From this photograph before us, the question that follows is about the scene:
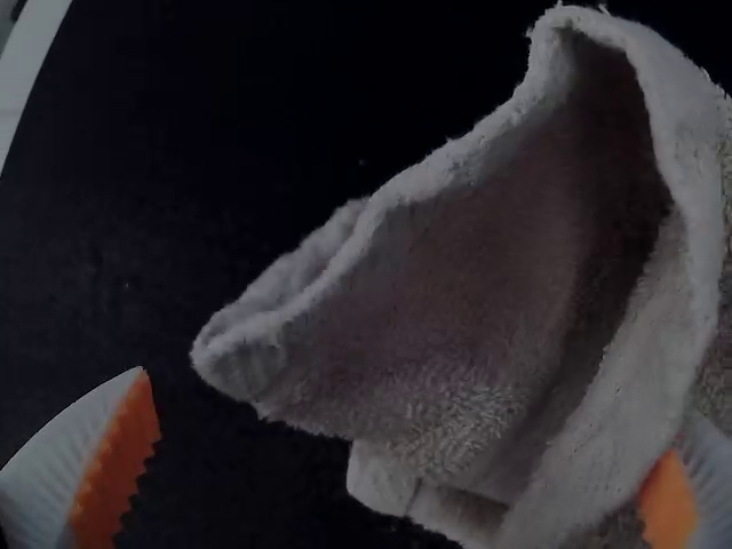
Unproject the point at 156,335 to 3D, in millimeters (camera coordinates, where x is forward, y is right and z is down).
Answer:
(247, -90, 20)

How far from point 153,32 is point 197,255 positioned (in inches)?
5.67

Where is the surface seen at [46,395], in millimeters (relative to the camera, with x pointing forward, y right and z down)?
(292, -176, 58)

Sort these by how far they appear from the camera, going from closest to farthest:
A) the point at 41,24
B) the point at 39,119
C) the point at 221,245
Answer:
the point at 221,245 → the point at 39,119 → the point at 41,24

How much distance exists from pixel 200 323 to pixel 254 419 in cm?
4.5

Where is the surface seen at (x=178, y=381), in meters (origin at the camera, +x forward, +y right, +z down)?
(0.235, -0.076, 0.037)

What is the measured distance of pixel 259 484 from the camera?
0.207 m

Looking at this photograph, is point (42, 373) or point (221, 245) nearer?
point (221, 245)

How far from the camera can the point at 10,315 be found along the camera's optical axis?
0.331m

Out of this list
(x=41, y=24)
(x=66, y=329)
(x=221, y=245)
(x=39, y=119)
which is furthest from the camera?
(x=41, y=24)

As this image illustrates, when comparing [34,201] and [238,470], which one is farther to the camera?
[34,201]

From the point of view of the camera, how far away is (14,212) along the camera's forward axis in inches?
13.86

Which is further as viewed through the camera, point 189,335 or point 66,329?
point 66,329

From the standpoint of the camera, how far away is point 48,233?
1.036ft

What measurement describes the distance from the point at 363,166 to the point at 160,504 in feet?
0.513

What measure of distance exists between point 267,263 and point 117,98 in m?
0.158

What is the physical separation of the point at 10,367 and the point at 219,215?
0.650 feet

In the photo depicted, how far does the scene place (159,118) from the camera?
0.894 ft

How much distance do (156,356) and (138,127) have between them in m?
0.115

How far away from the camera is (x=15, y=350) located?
32.1 centimetres

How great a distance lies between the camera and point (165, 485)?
232 millimetres

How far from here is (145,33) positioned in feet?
0.981

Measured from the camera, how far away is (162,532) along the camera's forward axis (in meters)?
0.229
